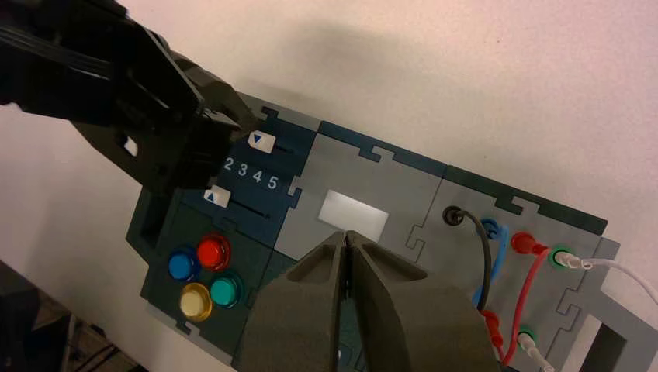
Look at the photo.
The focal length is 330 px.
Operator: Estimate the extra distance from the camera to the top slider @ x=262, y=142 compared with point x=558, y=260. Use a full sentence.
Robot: Relative to the camera, the top slider @ x=262, y=142 is deeper than point x=558, y=260 by 0.069 meters.
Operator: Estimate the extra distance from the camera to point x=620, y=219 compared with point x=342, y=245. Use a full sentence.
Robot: Relative to the camera, point x=620, y=219 is deeper than point x=342, y=245 by 0.139 meters.
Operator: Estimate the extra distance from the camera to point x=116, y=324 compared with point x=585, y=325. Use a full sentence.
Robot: Relative to the camera, point x=116, y=324 is deeper than point x=585, y=325 by 0.177 meters.
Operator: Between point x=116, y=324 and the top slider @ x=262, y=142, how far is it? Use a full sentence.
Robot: From the top slider @ x=262, y=142 to point x=116, y=324 it is 0.350 meters.
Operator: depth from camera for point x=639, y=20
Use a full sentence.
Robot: The camera sees point x=639, y=20 at a depth of 0.262 meters.
